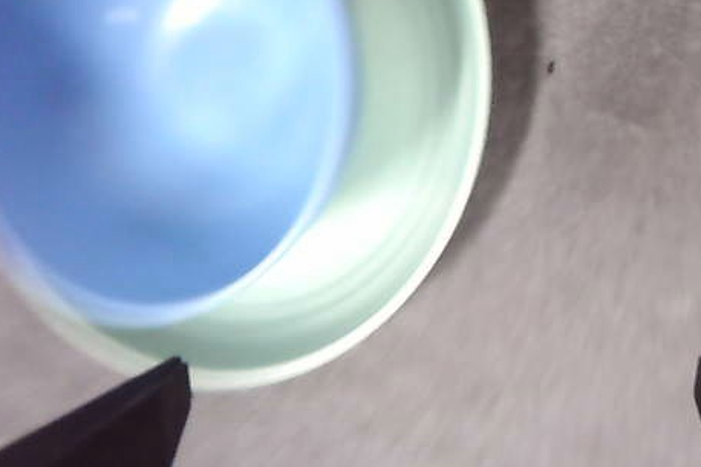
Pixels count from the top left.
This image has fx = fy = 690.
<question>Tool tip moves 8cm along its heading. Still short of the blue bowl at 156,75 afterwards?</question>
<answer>Yes</answer>
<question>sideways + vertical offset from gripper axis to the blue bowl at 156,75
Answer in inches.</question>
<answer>It's 4.3in to the left and 1.0in up in the gripper's frame.</answer>
